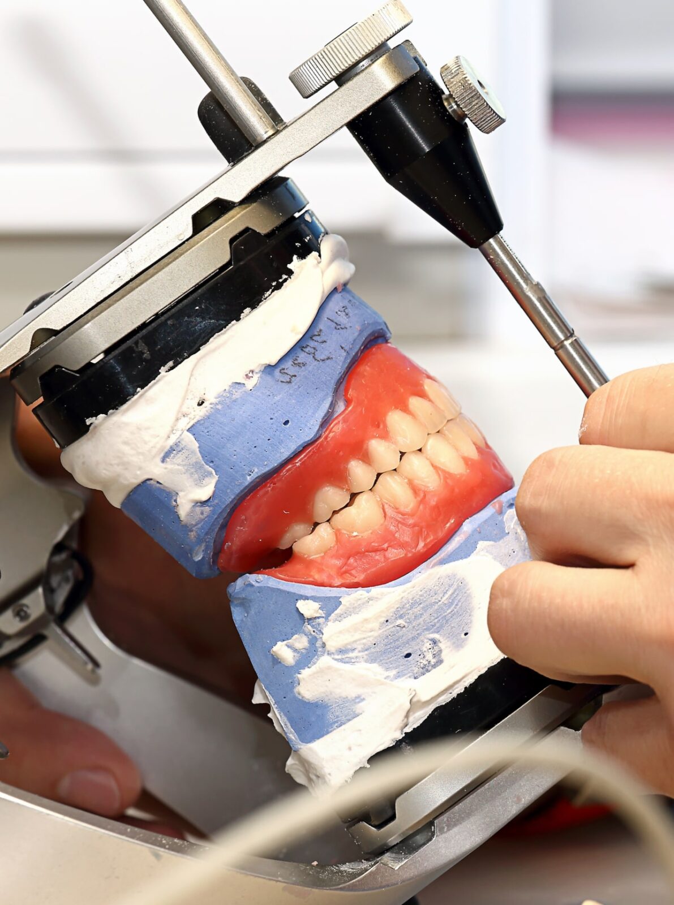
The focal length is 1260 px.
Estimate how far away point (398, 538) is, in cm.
24.7
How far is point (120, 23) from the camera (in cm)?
32.1
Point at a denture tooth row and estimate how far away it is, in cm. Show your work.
Location: (391, 470)
Edges: (295, 551), (460, 412)
Apparent size = √((460 - 295)² + (551 - 412)²) = 216 px
Actual size ≈ 4.3 cm
Depth = focal length · actual size / apparent size = 1260 · 4.3 / 216 = 25.1 cm
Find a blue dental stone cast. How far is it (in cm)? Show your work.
Location: (392, 637)
Edges: (259, 675), (526, 545)
Apparent size = √((526 - 259)² + (675 - 545)²) = 297 px
Actual size ≈ 5.7 cm
Depth = focal length · actual size / apparent size = 1260 · 5.7 / 297 = 24.2 cm
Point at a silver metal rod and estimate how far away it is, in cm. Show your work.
Location: (544, 315)
Edges: (489, 241), (598, 387)
Apparent size = √((598 - 489)² + (387 - 241)²) = 182 px
Actual size ≈ 3.6 cm
Depth = focal length · actual size / apparent size = 1260 · 3.6 / 182 = 24.9 cm
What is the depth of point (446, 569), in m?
0.244
